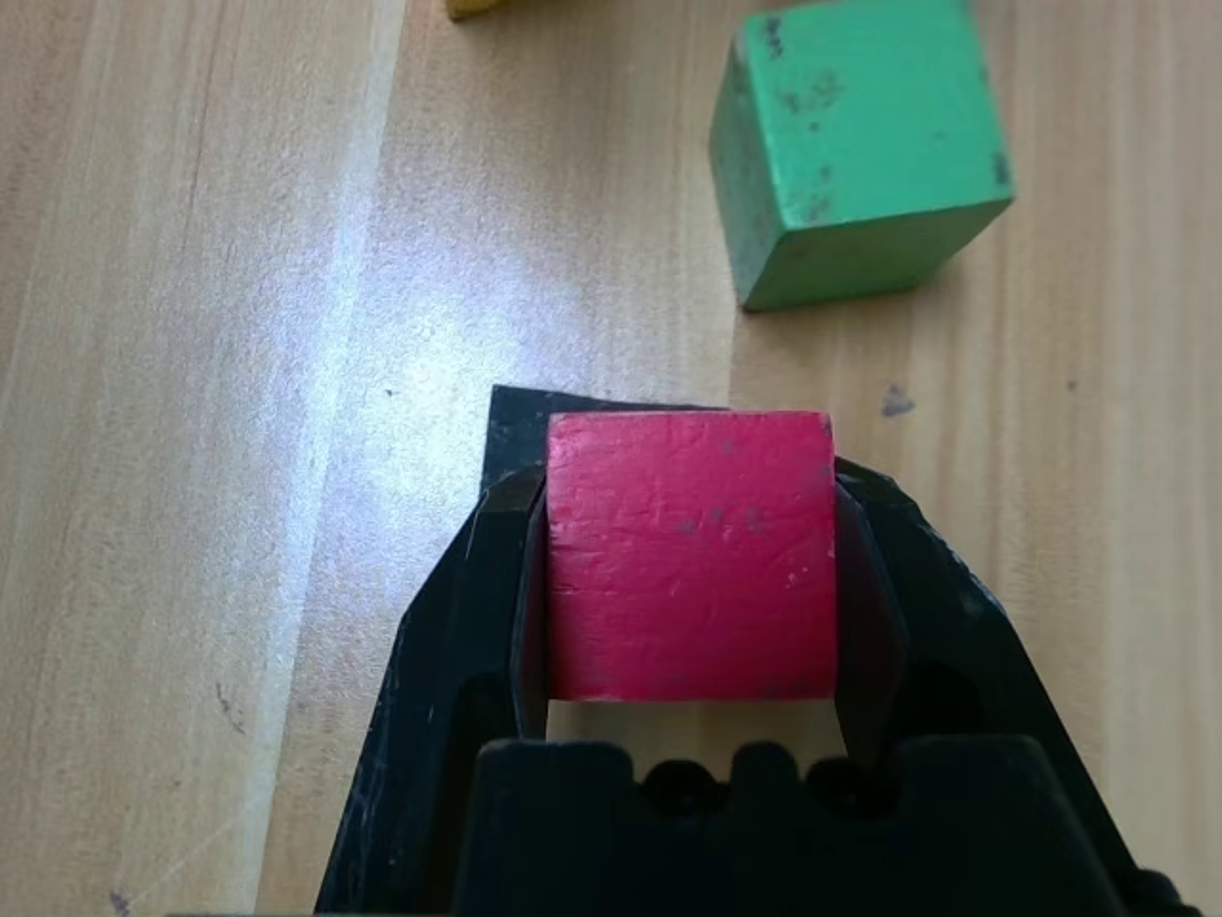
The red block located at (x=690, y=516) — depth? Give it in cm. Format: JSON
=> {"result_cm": 11}
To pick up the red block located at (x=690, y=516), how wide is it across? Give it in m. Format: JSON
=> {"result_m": 0.04}
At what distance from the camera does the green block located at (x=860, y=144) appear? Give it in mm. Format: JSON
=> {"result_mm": 123}
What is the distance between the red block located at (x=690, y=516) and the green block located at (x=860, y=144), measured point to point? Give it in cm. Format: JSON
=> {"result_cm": 7}
